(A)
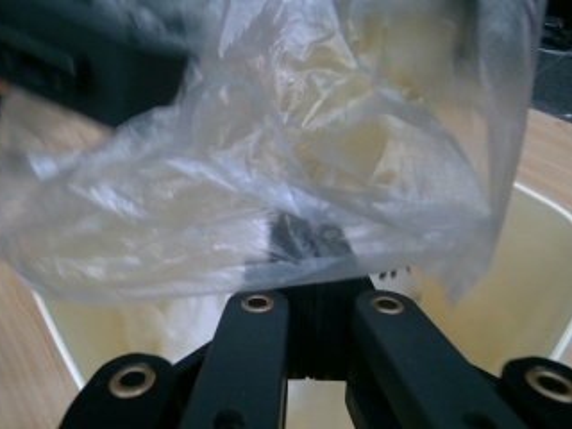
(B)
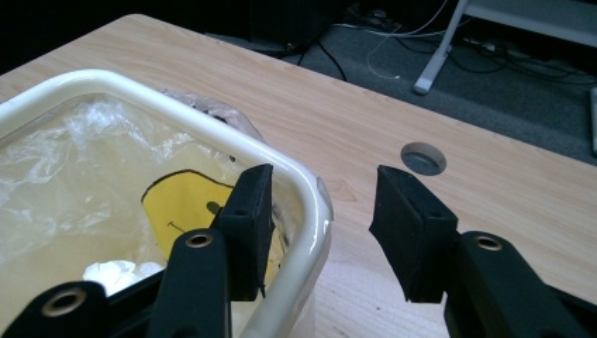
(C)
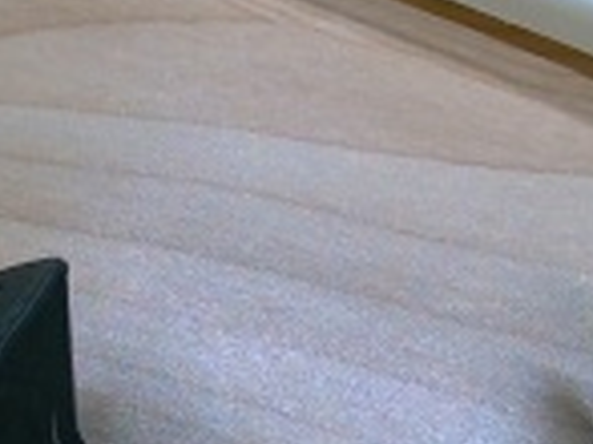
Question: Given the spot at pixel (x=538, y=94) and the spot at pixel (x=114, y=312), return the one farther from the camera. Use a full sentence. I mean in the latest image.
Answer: Comparing the spot at pixel (x=114, y=312) and the spot at pixel (x=538, y=94), the more distant object is the spot at pixel (x=538, y=94).

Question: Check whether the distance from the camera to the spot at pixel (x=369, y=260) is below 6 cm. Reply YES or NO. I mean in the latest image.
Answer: NO

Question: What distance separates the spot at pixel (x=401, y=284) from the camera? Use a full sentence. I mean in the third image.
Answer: The spot at pixel (x=401, y=284) sits 11.7 cm from the camera.

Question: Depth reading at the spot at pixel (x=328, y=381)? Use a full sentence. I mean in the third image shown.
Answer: The spot at pixel (x=328, y=381) sits 11.0 cm from the camera.

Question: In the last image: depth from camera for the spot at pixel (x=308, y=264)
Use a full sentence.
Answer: The spot at pixel (x=308, y=264) is at a depth of 11.9 cm.

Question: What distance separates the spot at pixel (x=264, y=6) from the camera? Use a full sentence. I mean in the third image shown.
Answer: Looking through the camera, the spot at pixel (x=264, y=6) is about 14.5 cm away.

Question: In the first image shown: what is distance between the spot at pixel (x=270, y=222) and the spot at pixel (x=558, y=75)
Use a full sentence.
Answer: distance from the spot at pixel (x=270, y=222) to the spot at pixel (x=558, y=75) is roughly 185.0 cm

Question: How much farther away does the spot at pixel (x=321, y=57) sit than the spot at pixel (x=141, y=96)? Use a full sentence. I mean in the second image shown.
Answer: Behind the spot at pixel (x=141, y=96), at a greater camera distance, sits the spot at pixel (x=321, y=57), by 149.2 cm.

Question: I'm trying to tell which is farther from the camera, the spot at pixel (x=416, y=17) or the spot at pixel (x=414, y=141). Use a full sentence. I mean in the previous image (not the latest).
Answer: Of the spot at pixel (x=416, y=17) and the spot at pixel (x=414, y=141), the one farther from the camera is the spot at pixel (x=416, y=17).

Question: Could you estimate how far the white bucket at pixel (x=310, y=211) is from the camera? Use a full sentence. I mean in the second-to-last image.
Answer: Judging by eye, the white bucket at pixel (x=310, y=211) is 9.6 cm from the camera.

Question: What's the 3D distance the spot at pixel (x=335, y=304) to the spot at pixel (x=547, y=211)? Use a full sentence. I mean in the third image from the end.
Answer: A string stretched from the spot at pixel (x=335, y=304) to the spot at pixel (x=547, y=211) would measure 10.1 cm.

